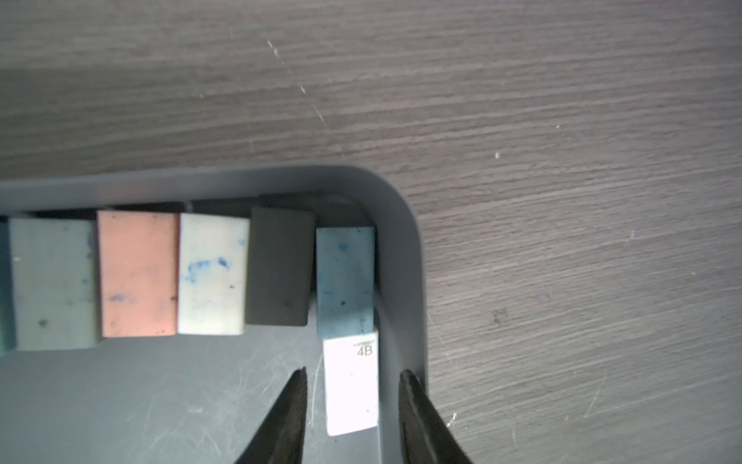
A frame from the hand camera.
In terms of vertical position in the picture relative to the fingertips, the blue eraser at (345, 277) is further up.
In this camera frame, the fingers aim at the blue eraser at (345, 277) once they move up.
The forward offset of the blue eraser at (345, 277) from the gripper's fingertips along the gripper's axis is 3 cm.
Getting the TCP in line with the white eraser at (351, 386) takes 0 cm to the left and 2 cm down.
